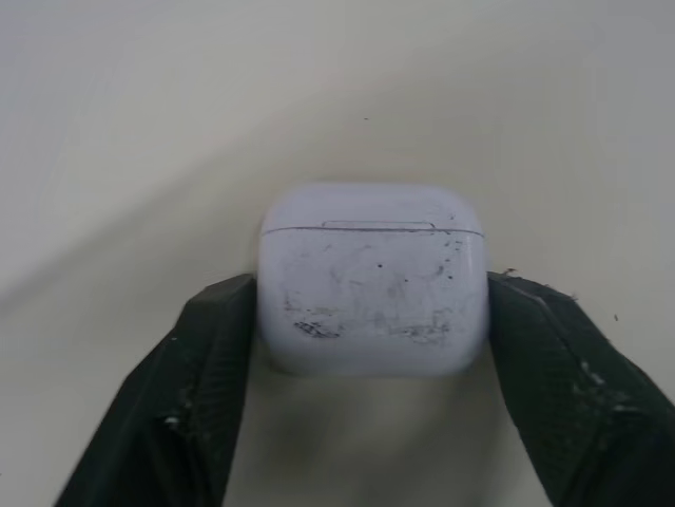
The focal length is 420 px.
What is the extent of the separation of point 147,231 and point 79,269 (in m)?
0.019

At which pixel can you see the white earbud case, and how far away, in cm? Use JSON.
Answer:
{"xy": [373, 285], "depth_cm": 8.2}

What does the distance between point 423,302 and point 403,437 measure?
3.4cm

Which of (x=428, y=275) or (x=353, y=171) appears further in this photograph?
(x=353, y=171)

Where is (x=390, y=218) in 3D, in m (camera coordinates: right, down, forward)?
(0.011, -0.007, 0.086)

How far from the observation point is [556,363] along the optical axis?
2.64 inches

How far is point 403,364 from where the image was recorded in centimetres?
8.1

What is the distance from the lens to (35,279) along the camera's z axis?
101 millimetres

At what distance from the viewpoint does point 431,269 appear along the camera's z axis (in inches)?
3.28

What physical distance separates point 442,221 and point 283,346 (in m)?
0.041

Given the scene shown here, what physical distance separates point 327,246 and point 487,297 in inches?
1.42

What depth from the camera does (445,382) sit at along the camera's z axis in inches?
3.78

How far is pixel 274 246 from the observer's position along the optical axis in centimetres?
8.6

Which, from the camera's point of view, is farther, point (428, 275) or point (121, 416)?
point (428, 275)

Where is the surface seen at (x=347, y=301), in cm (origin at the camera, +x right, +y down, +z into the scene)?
(0.2, 0.9, 8.1)

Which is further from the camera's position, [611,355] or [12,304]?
[12,304]

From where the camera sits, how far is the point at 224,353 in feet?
0.229

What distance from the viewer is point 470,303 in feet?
0.275
